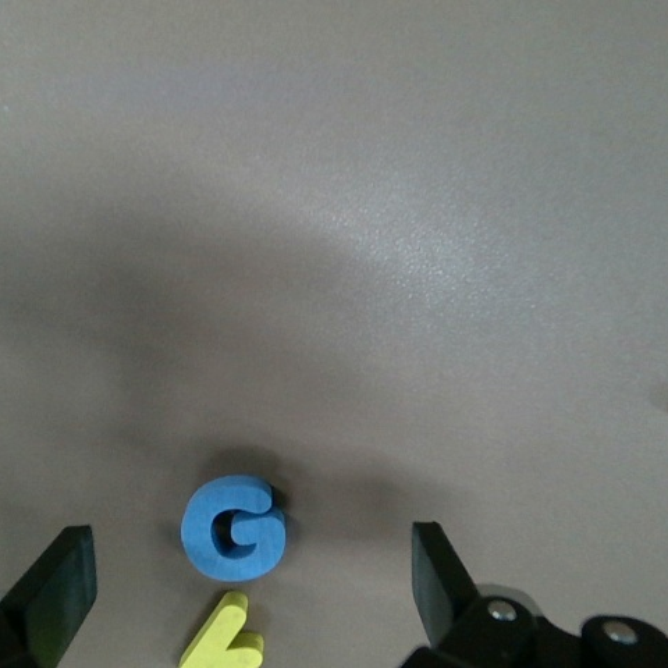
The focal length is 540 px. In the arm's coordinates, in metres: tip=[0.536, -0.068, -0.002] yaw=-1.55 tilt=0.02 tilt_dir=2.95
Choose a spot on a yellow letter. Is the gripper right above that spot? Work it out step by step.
Yellow letter: at (224, 635)
Spot straight below the gripper: (254, 532)
Error right in the image ≈ -0.010 m
Error up in the image ≈ -0.033 m
Image right, in the arm's axes = (cos(yaw), sin(yaw)) = (cos(-1.55), sin(-1.55)) = (0.021, -1.000)
Image up, in the arm's axes = (-sin(yaw), cos(yaw)) = (1.000, 0.021)
Move = error right × image right + error up × image up = -0.010 × (0.021, -1.000) + (-0.033) × (1.000, 0.021) = (-0.033, 0.009) m
Goal = tip + move = (0.536, -0.068) + (-0.033, 0.009) = (0.503, -0.059) m
Distance to move = √((-0.033)² + 0.009²) = 0.034 m
Lined up (within 0.02 m)? 0.034 ≥ 0.02, so no
